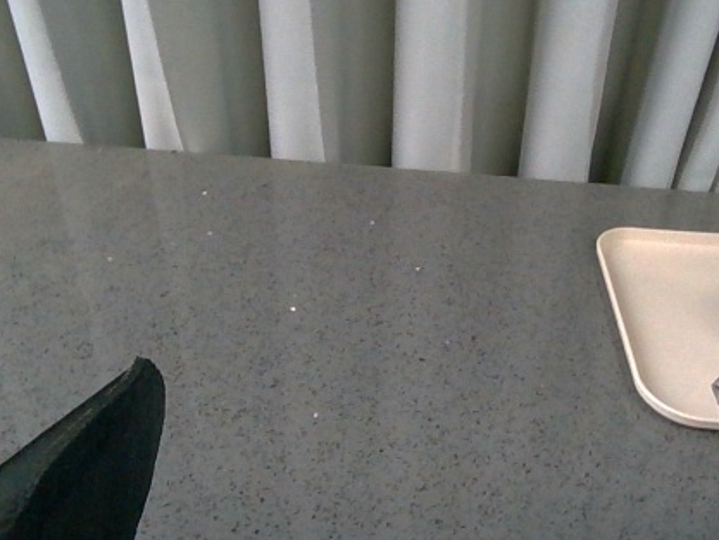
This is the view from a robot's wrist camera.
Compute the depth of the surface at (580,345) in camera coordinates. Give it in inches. approx. 18.7 in
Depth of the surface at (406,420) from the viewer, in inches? approx. 16.4 in
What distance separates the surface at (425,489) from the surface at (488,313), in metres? approx. 0.167 m
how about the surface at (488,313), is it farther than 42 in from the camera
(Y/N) N
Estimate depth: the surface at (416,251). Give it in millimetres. approx. 575 mm
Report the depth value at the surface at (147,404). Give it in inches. approx. 3.7 in
